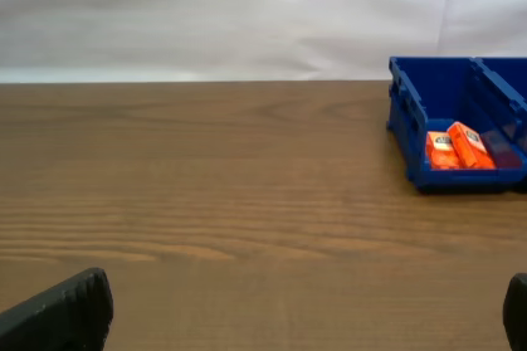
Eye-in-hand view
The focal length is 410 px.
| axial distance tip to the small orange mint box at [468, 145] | 29.4cm |
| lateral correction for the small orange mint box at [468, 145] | 14.6cm to the right |
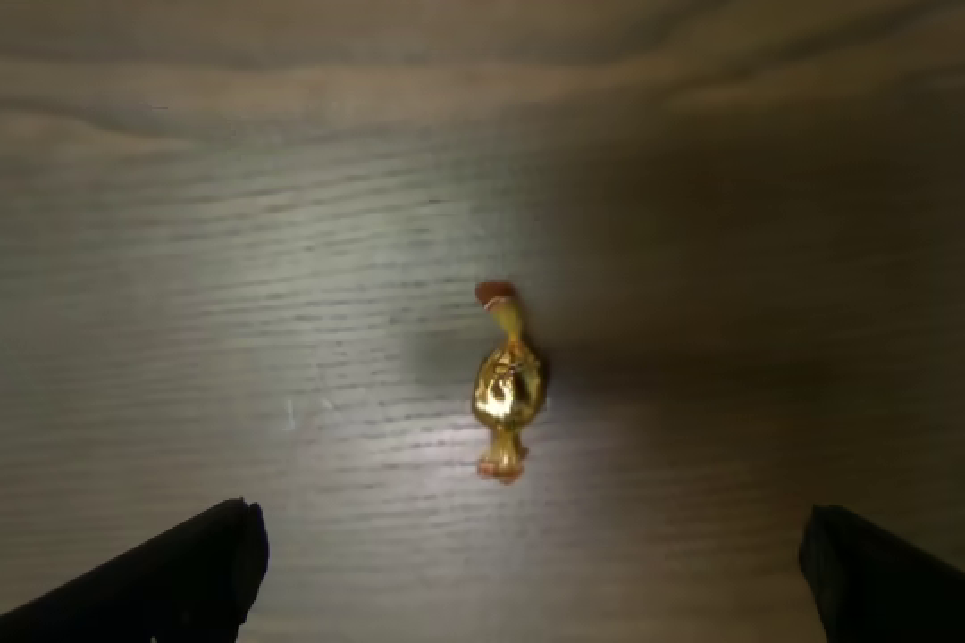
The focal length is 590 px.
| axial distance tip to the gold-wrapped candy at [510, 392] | 6.9cm |
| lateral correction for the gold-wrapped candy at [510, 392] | 1.0cm to the left |
